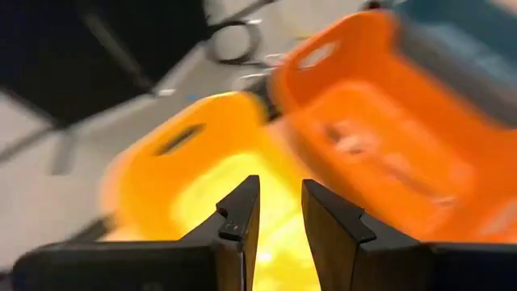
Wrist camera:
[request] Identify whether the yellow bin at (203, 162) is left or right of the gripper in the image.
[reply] left
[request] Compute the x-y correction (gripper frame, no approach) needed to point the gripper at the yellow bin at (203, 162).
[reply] left: 90 mm; down: 86 mm
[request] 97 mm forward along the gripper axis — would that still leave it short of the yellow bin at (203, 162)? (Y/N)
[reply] Y
